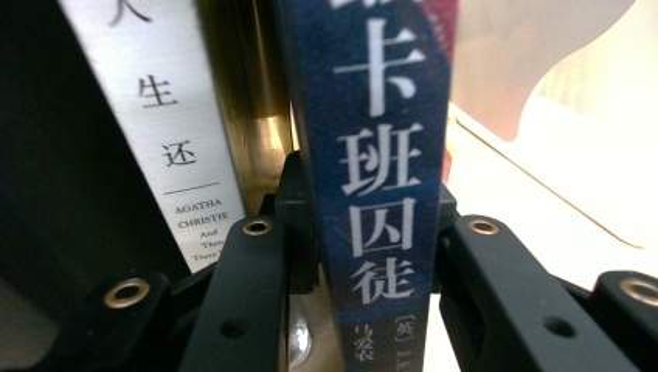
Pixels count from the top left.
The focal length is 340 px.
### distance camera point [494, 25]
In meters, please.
0.177

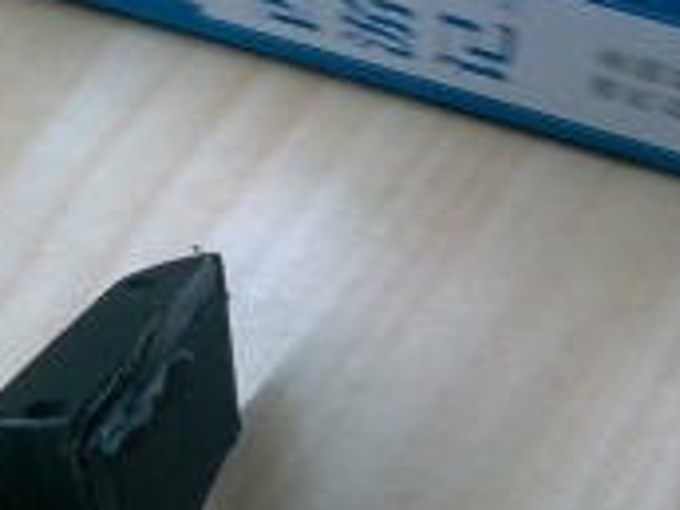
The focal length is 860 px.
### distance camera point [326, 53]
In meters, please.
0.124

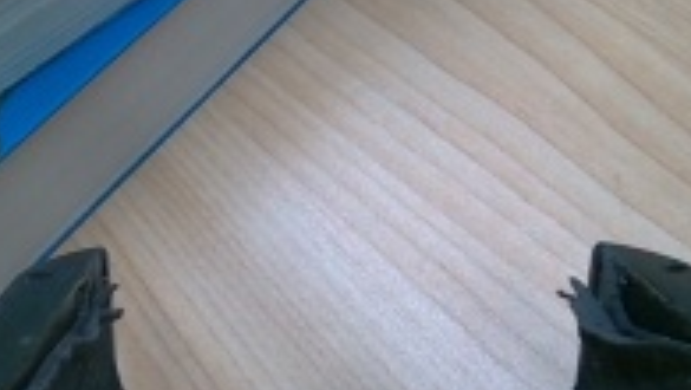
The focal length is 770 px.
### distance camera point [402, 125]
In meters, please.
0.159

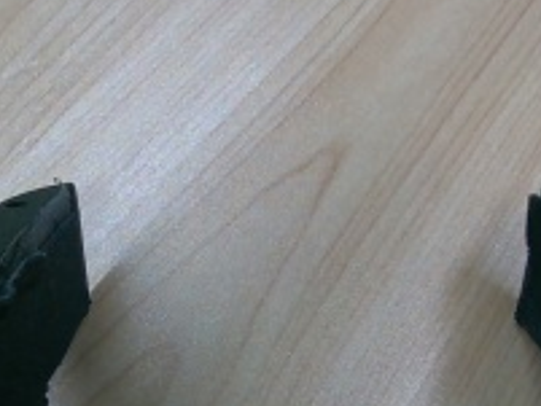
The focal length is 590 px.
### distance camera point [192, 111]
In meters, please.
0.120

